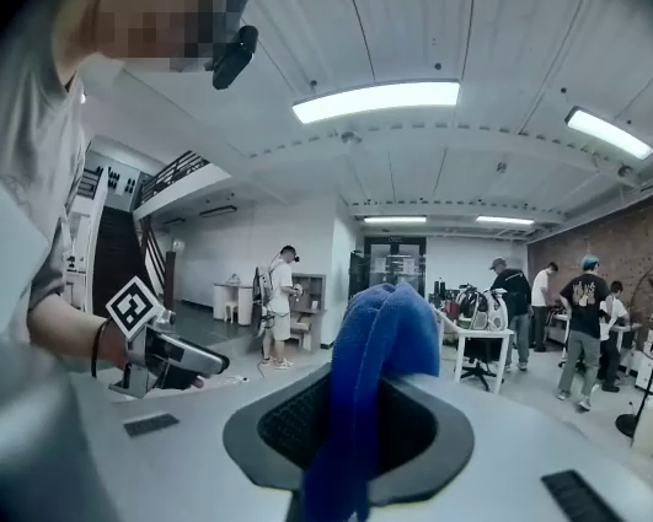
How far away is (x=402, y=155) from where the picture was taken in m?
2.171

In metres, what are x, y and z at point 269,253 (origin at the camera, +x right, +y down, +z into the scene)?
(-1.144, -0.156, 3.767)

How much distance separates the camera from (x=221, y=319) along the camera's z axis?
355.3 centimetres

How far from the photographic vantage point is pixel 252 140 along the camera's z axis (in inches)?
86.37

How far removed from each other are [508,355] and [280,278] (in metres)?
3.514

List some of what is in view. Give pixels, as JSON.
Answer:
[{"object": "cloth", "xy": [372, 361]}]

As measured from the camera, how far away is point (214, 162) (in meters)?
2.338

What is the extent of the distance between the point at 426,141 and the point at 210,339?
362.9cm

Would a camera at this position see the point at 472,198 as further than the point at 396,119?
Yes

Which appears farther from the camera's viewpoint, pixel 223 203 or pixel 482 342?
pixel 223 203

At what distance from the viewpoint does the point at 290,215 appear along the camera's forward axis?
370.0 centimetres

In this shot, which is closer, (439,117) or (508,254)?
(439,117)

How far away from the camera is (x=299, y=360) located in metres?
2.508

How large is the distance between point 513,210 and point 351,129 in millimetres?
3555

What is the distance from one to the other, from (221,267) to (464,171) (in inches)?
203.68

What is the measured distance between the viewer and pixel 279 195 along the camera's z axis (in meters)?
3.480

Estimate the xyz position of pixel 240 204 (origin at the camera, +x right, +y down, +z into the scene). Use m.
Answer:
(-2.052, -1.350, 4.281)

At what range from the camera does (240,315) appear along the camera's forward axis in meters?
3.371
